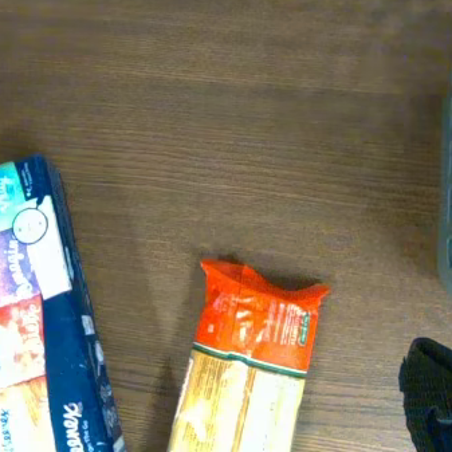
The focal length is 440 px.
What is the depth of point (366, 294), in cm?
33.8
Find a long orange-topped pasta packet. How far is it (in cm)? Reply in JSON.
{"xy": [240, 396], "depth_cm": 29.9}
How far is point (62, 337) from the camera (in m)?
0.299
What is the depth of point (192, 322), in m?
0.347
